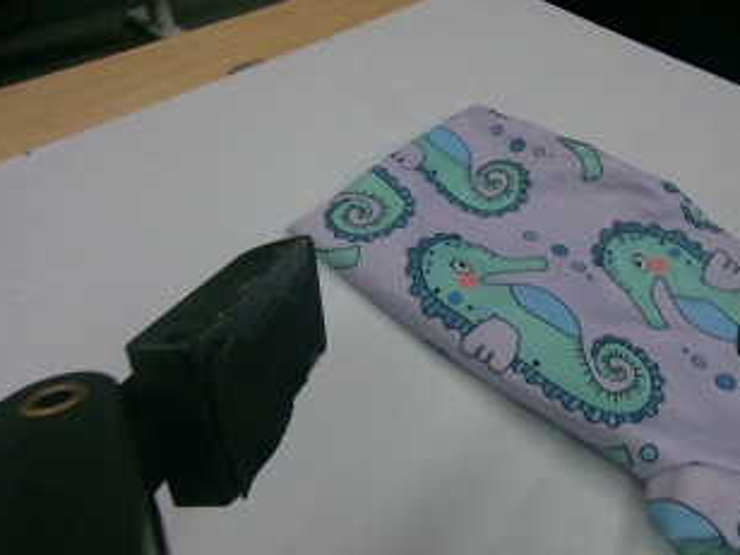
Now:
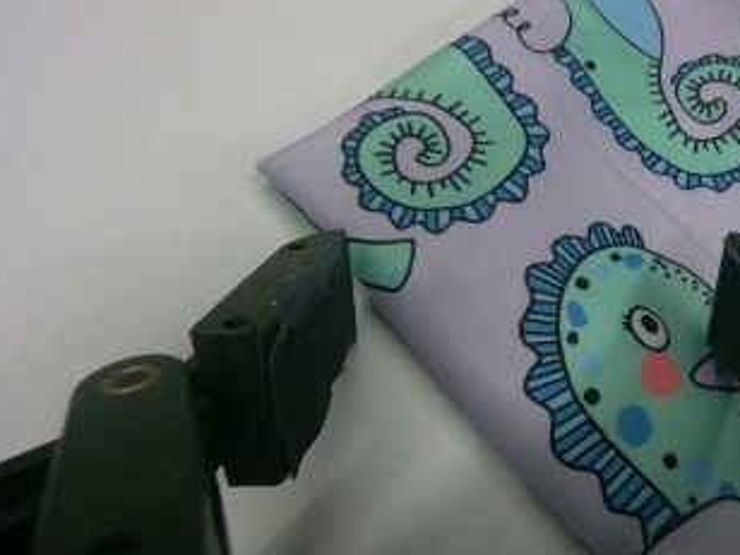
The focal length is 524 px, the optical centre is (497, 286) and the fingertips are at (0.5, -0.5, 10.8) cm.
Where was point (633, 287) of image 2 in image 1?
[455, 253]
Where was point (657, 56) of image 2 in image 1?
[468, 164]
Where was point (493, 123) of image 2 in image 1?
[390, 199]
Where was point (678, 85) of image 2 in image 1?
[478, 175]
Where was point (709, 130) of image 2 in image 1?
[494, 192]
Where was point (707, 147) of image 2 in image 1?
[493, 200]
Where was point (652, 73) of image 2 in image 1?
[466, 172]
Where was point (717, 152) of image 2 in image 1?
[498, 201]
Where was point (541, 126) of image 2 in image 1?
[412, 198]
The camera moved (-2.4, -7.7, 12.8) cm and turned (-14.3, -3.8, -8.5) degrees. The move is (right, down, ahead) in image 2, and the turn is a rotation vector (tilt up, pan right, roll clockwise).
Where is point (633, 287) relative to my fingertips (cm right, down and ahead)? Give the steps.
Same point in image 1: (455, 253)
Lens distortion: small
Without the rotation = (455, 253) rotated by (14.3, 3.8, 8.5) degrees = (504, 114)
Shift in y = 114 - 287 = -173 px
Pixels from centre = 114 - 286 = -172 px
Depth = (focal length * move down - pixels from centre * move ahead) / shift = (524 * (-7.7) - (-172) * 12.8) / (-173) = (-4034.8 - (-2201.6)) / (-173) = -1833.2 / (-173) = 10.6 cm
Right of the camera = (x - centre x) * depth / focal length = (633 - 497) * 10.6 / 524 = 2.8 cm
Down from the camera = (y - centre y) * depth / focal length = (287 - 286) * 10.6 / 524 = 0.0 cm
From the fingertips = (right, down, depth) - fingertips = (2.8, 0.0, 10.6) - (0.5, -0.5, 10.8) = (2.3, 0.5, -0.2) cm
Between the fingers? maybe
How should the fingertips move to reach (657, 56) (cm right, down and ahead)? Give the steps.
Same point in image 1: (468, 164)
Lens distortion: small
Without the rotation = (468, 164) rotated by (14.3, 3.8, 8.5) degrees = (532, 14)
Shift in x = 532 - 657 = -125 px
Pixels from centre = 532 - 497 = 35 px
Depth = (focal length * move right - pixels from centre * move ahead) / shift = (524 * (-2.4) - 35 * 12.8) / (-125) = (-1257.6 - 448) / (-125) = -1705.6 / (-125) = 13.6 cm
Right of the camera = (x - centre x) * depth / focal length = (657 - 497) * 13.6 / 524 = 4.2 cm
Down from the camera = (y - centre y) * depth / focal length = (56 - 286) * 13.6 / 524 = -6.0 cm
From the fingertips = (right, down, depth) - fingertips = (4.2, -6.0, 13.6) - (0.5, -0.5, 10.8) = (3.7, -5.5, 2.8) cm
Between the fingers? no
